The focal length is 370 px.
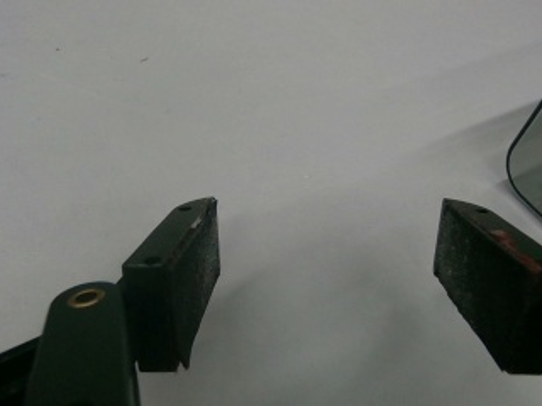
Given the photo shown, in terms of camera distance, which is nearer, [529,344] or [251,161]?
[529,344]

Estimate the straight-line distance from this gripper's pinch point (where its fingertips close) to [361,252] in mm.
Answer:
19

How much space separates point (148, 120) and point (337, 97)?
8.5 cm

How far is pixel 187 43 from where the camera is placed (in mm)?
193

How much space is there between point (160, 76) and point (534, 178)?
0.534ft

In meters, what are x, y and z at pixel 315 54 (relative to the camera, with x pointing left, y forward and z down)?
(-0.023, 0.188, -0.076)

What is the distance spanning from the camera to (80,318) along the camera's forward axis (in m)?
0.062

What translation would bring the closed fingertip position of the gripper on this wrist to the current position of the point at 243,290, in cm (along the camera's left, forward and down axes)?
(2.5, 0.3, 2.0)

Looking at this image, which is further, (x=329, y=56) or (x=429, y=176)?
(x=329, y=56)

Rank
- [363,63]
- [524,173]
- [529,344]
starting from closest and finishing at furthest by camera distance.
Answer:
[529,344] → [524,173] → [363,63]

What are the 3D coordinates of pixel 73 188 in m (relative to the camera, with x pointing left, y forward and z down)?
(0.072, 0.139, -0.005)

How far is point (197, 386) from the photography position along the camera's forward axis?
100 mm

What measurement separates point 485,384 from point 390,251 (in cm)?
4.6

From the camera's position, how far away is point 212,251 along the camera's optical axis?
0.095 meters

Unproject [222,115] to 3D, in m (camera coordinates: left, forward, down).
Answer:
(0.021, 0.161, -0.038)

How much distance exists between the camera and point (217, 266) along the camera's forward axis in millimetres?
117

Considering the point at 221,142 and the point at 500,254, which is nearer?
the point at 500,254

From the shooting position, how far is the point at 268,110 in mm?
163

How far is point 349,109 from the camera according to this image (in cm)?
16.4

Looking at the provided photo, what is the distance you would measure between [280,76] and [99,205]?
0.327 feet

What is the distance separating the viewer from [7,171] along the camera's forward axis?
0.470 feet

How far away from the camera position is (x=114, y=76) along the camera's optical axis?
176mm

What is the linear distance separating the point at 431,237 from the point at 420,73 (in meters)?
0.096

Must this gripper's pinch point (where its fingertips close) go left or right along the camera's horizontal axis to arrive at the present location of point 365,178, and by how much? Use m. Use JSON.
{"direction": "right", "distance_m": 0.020}

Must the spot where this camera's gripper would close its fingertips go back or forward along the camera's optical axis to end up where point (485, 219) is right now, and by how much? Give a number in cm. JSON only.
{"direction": "back", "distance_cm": 3.2}

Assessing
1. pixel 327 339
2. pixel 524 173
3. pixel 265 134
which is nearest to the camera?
pixel 327 339
